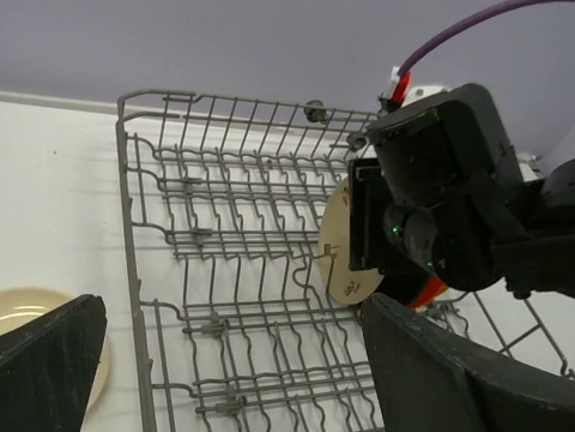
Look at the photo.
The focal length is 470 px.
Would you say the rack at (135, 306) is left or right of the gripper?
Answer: Left.
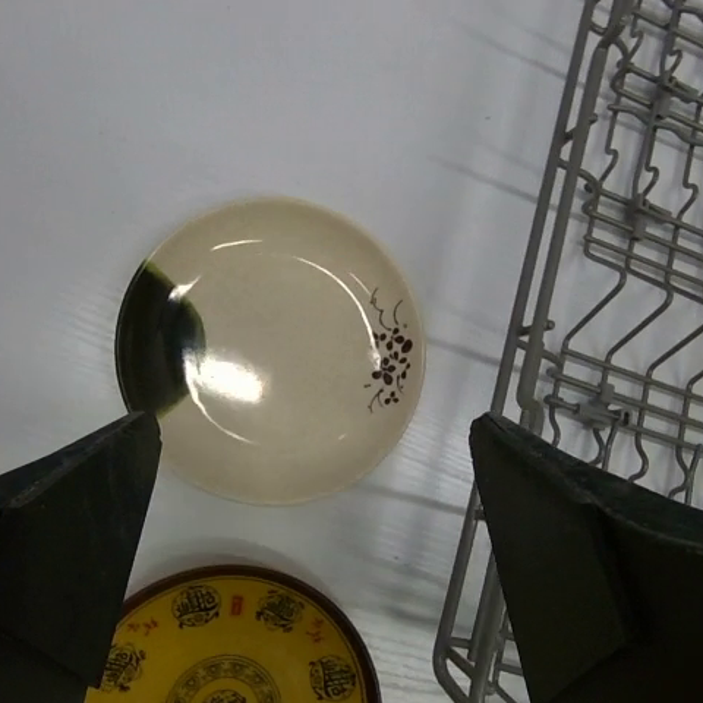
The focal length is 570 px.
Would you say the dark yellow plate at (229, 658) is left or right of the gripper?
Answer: Left.
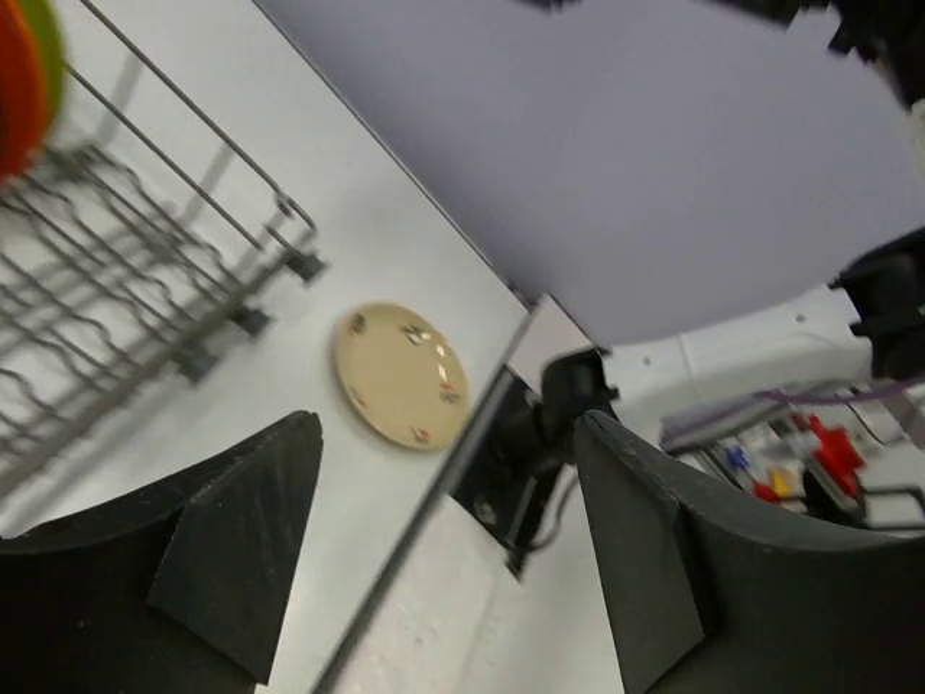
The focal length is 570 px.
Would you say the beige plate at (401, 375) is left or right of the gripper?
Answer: Left.
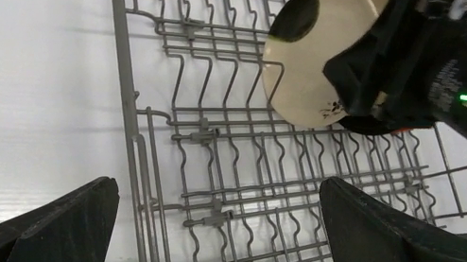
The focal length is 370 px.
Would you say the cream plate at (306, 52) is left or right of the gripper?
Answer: Right.
